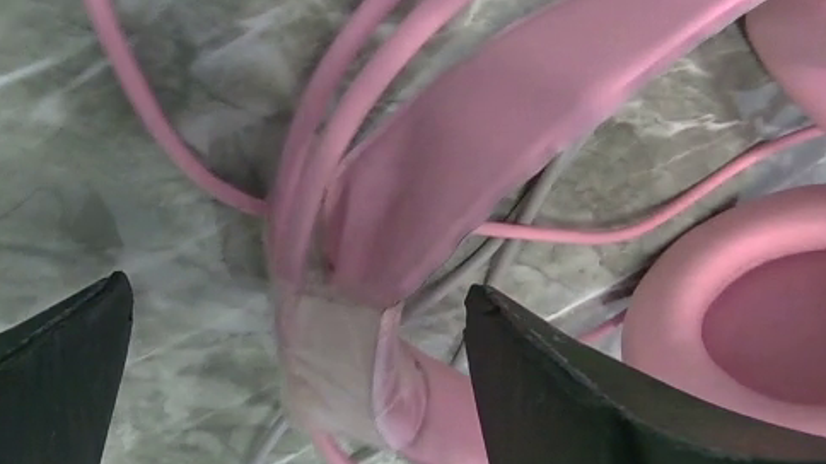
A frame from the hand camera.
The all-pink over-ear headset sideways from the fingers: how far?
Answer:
15 mm to the right.
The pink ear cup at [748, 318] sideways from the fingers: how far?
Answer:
141 mm to the right.
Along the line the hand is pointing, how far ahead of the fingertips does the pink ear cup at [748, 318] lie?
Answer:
30 mm.
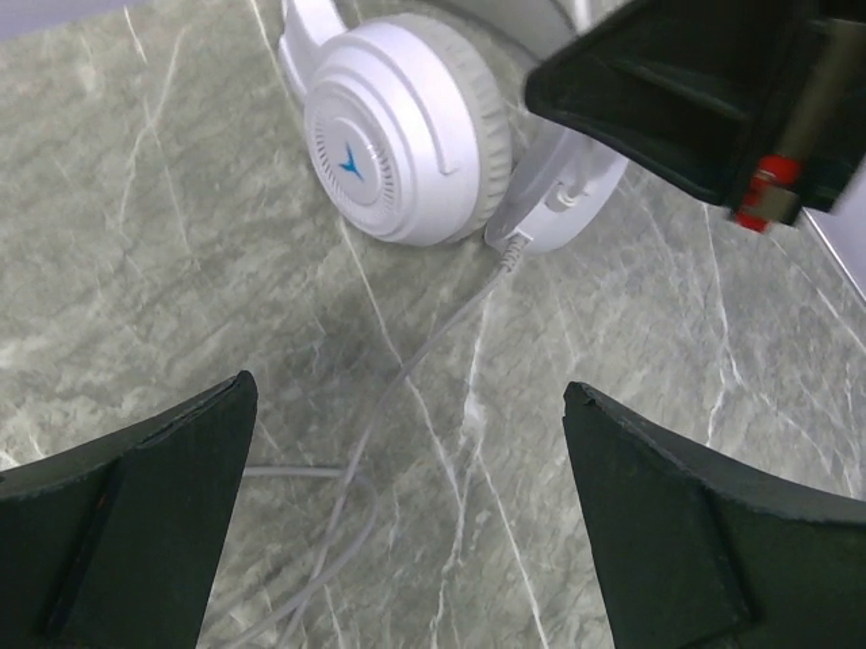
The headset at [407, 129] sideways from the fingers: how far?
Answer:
5 mm to the left.
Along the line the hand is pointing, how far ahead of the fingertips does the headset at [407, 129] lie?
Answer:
109 mm.
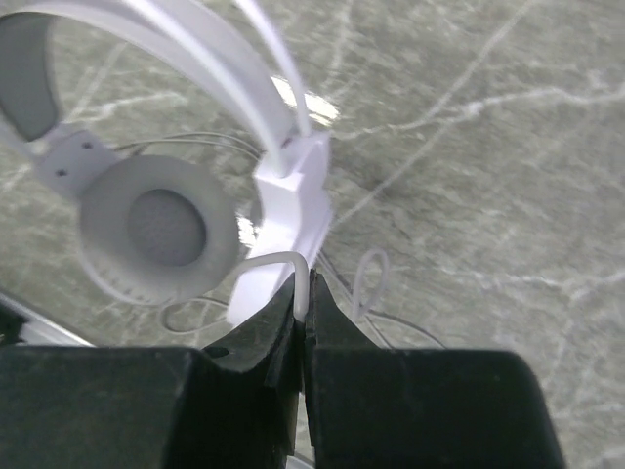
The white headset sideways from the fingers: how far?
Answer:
102 mm to the left.
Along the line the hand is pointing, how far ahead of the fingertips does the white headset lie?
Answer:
82 mm.
